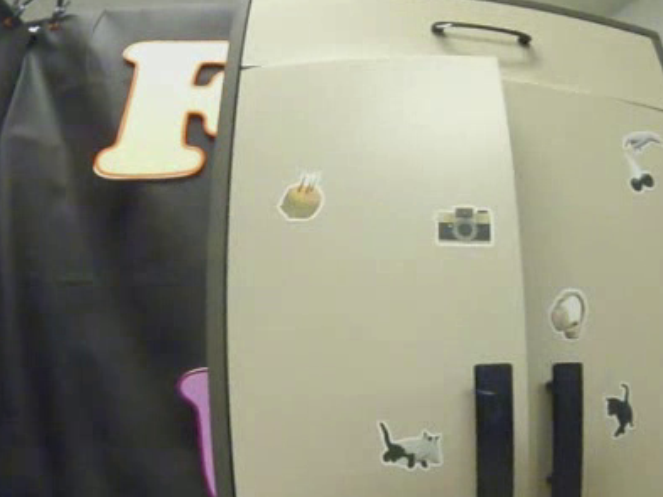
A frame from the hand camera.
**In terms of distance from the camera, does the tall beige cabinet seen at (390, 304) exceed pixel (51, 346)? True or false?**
false

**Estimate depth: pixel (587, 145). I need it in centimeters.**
50.8 cm

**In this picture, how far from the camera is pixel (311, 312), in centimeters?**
41.9 cm

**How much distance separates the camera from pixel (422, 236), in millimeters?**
418 mm

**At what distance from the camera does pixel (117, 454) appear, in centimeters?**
69.6 cm

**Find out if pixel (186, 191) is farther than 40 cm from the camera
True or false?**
true

